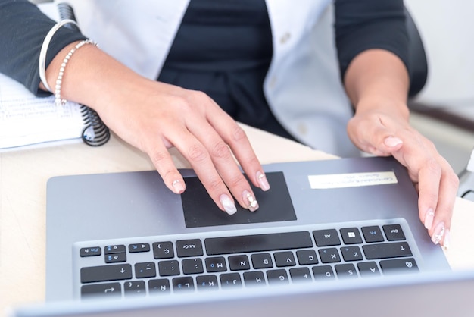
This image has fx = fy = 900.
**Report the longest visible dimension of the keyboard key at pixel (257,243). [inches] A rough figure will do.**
4 inches

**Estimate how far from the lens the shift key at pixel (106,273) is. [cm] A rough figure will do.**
73 centimetres

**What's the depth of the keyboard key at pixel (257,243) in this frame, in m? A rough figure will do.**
0.77 metres

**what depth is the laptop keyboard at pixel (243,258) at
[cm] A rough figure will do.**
76 centimetres

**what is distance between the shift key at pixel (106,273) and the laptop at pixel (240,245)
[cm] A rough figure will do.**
12 centimetres

